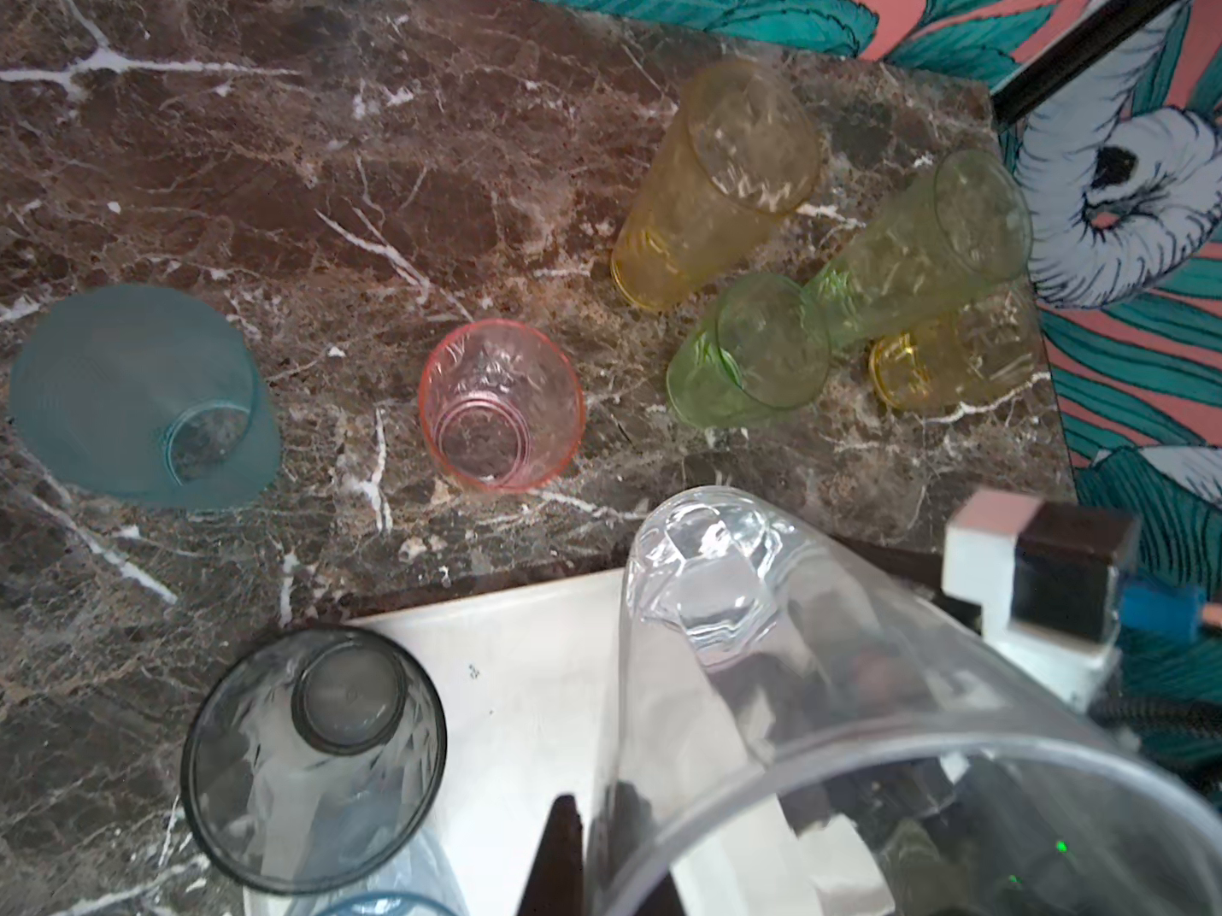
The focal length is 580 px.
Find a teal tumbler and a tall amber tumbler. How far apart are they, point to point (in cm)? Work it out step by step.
Teal tumbler: at (142, 411), depth ≈ 22.1 cm
Tall amber tumbler: at (734, 173), depth ≈ 32.1 cm
Difference across the image ≈ 28.7 cm
Depth difference = 32.1 − 22.1 = 10.0 cm
Straight-line distance = √(difference across the image² + depth difference²) = √(28.7² + 10.0²) = 30.4 cm
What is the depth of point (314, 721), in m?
0.20
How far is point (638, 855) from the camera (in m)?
0.08
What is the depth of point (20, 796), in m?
0.28
